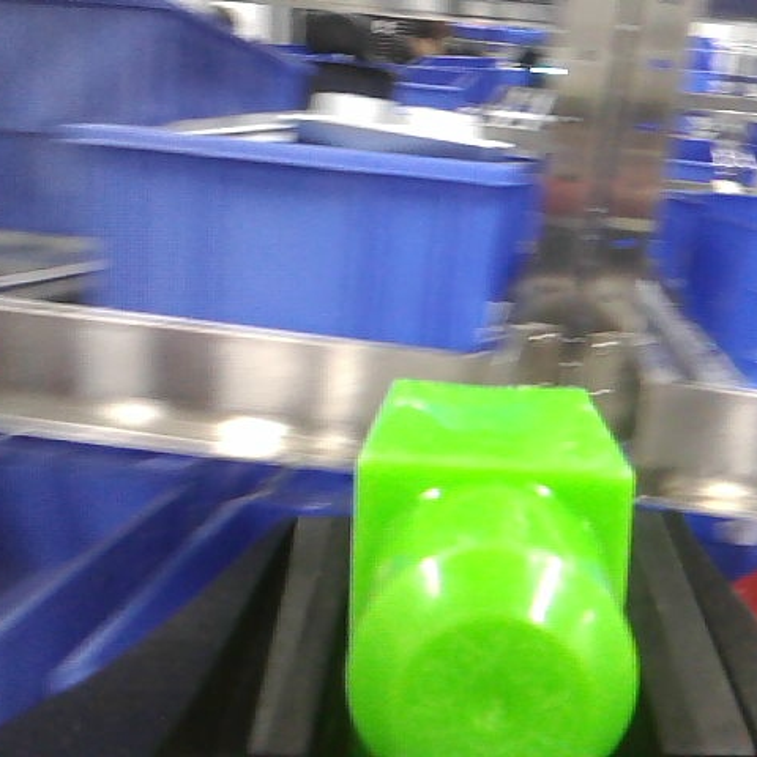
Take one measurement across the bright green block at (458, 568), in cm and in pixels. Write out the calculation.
True span ≈ 3.2 cm
Opposite edges: (350, 568), (628, 568)
Span in pixels = 628 − 350 = 278 px
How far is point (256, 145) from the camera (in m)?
0.587
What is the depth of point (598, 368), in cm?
64.8
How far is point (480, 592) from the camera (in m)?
0.078
